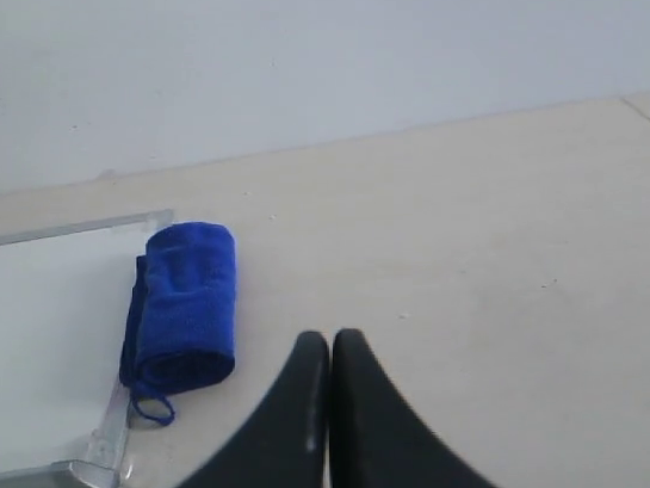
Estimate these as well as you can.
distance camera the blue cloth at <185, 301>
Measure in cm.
about 41.7 cm
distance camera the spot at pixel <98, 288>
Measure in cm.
about 51.6 cm
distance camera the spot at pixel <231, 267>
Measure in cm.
about 46.8 cm
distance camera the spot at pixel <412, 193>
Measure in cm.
about 56.6 cm
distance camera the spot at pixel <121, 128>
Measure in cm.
about 65.4 cm
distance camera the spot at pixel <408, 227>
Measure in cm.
about 52.1 cm
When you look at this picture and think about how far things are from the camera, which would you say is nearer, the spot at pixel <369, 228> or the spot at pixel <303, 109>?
the spot at pixel <369, 228>
